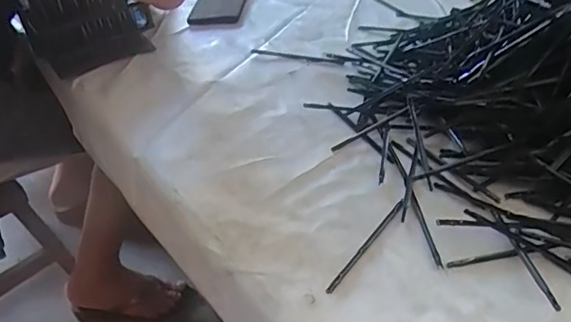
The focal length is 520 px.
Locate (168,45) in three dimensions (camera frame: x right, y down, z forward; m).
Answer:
(-0.173, -0.171, 0.777)

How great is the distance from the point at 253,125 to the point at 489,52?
11.14 inches

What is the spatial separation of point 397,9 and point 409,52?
7.26 inches

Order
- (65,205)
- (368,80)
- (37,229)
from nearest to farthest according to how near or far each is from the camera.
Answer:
(368,80), (37,229), (65,205)

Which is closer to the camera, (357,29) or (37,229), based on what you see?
(357,29)

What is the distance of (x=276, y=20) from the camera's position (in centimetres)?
83.3

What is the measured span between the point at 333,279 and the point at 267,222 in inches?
3.71

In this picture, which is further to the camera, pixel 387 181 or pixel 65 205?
pixel 65 205

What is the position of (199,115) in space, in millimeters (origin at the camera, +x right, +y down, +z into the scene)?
(-106, -56, 643)

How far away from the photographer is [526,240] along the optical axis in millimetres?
463

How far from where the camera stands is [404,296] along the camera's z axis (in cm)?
44.2

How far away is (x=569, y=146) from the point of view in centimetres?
49.8

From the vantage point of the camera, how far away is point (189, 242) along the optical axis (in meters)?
0.525

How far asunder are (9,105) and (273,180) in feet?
1.424

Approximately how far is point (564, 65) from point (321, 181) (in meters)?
0.279

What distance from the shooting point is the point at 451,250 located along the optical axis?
469mm

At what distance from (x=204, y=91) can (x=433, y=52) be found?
0.308 meters

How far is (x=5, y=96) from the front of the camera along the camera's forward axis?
2.455ft

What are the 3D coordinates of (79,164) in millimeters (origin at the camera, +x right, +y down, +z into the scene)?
(-467, 7, 1190)

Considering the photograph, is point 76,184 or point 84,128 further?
point 76,184

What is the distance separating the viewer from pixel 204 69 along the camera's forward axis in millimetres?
743

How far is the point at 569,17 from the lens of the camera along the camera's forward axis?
1.795ft

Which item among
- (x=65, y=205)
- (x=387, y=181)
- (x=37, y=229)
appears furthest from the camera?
(x=65, y=205)
